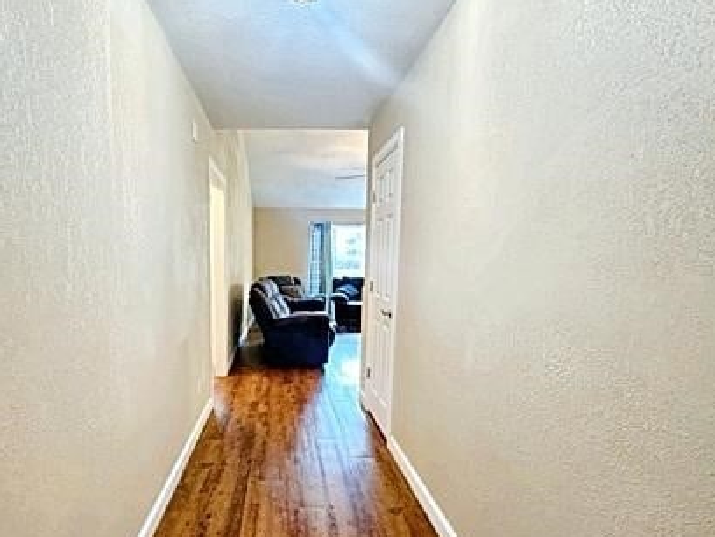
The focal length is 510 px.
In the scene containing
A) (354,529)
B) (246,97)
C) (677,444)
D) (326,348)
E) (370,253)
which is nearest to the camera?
(677,444)

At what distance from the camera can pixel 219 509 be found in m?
2.24

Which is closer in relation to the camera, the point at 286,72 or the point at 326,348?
the point at 286,72

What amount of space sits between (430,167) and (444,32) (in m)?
0.57

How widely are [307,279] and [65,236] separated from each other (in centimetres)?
832

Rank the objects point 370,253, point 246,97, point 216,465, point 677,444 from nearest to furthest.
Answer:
point 677,444 → point 216,465 → point 246,97 → point 370,253

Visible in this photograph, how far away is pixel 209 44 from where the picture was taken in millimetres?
2521

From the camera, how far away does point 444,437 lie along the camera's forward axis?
221 centimetres

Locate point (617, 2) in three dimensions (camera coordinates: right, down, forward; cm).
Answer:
(54, -56, 125)

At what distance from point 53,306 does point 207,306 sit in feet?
8.29

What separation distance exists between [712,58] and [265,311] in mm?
4629

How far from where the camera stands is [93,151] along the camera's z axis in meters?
1.45

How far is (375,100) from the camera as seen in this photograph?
355 cm

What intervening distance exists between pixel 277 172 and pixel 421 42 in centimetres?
534

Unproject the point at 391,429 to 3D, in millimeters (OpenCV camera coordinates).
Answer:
(199, 1000, 3116)

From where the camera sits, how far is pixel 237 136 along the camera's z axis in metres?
6.30

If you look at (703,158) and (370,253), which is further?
(370,253)

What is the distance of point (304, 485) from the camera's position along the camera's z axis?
8.46 feet

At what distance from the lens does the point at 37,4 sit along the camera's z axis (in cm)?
113

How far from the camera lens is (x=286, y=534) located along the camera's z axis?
6.86 feet

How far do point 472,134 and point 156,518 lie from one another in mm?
2055

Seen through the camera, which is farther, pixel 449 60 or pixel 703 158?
pixel 449 60

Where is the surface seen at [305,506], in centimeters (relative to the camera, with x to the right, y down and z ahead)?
(-25, 116, 235)
